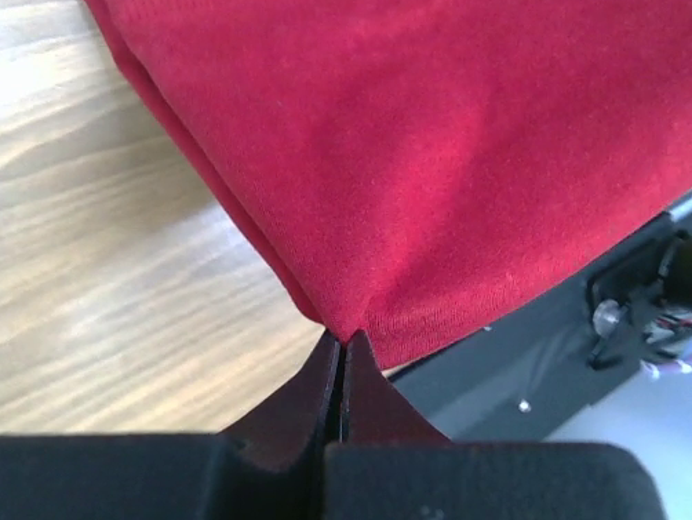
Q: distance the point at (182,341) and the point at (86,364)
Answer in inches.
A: 1.7 in
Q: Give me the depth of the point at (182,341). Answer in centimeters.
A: 26.5 cm
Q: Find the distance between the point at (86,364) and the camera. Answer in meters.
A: 0.246 m
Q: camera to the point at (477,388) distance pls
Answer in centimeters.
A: 36.9 cm
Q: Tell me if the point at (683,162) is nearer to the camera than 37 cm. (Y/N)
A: Y
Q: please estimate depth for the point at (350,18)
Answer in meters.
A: 0.231 m
